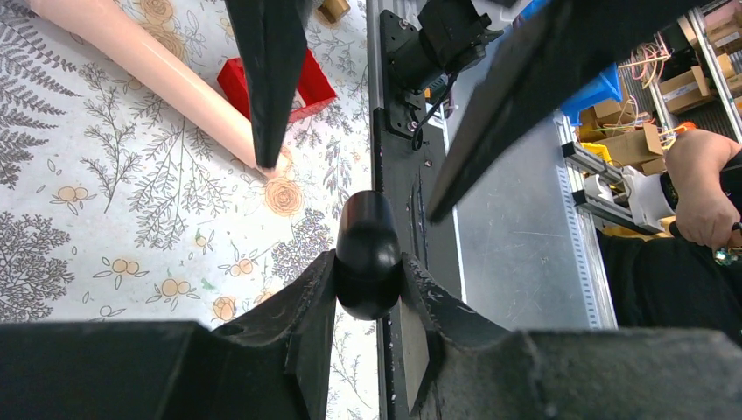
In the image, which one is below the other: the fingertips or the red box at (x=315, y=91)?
the fingertips
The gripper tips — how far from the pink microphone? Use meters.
0.290 m
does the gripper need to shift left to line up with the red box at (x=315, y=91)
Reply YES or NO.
YES
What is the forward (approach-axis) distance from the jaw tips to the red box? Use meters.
0.282 m
